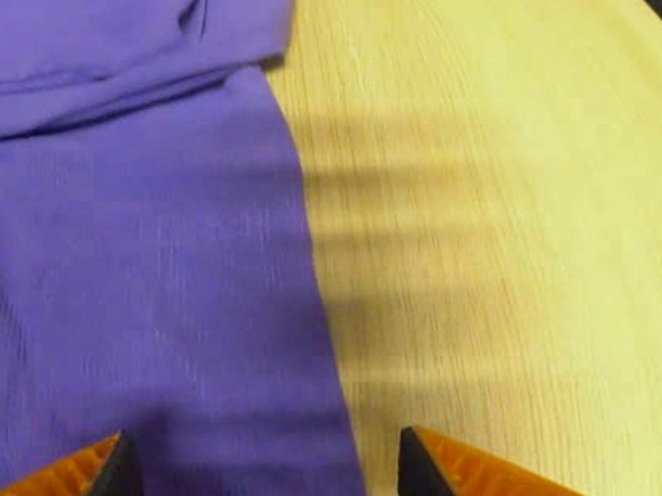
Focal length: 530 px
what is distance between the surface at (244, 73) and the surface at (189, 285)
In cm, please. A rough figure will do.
Somewhere around 15 centimeters.

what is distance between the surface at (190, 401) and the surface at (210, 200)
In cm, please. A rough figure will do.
Somewhere around 11 centimeters.

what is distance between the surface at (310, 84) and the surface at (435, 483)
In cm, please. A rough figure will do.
Somewhere around 26 centimeters.

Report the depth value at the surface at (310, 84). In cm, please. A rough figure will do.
About 30 centimeters.

